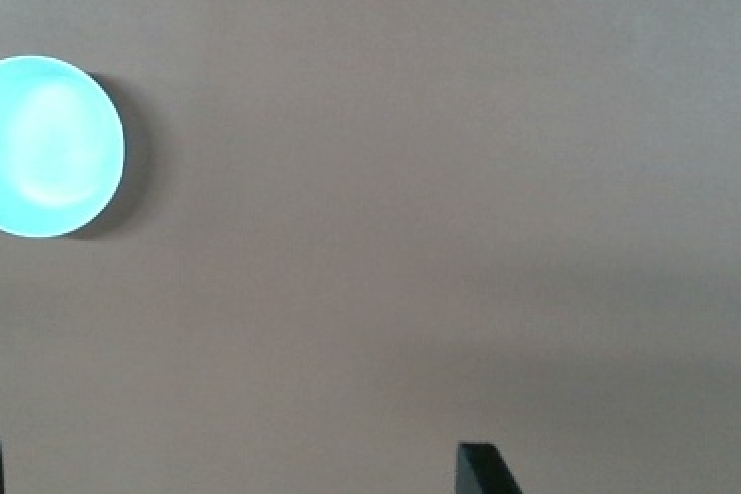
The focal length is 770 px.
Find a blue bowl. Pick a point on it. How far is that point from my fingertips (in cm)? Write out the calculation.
Where the fingertips would meet: at (237, 461), depth ~ 16.4 cm
Blue bowl: at (32, 138), depth ~ 53.7 cm
Forward = object depth - fingertip depth = 53.7 - 16.4 = 37.3 cm
Right of the fingertips ~ -16.7 cm
Down from the fingertips ~ -8.9 cm
Distance = sqrt(forward**2 + right**2 + down**2) = sqrt(37.3**2 + (-16.7)**2 + (-8.9)**2) = 41.8 cm
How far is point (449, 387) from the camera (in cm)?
55.4
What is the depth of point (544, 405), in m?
0.553
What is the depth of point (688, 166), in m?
0.531
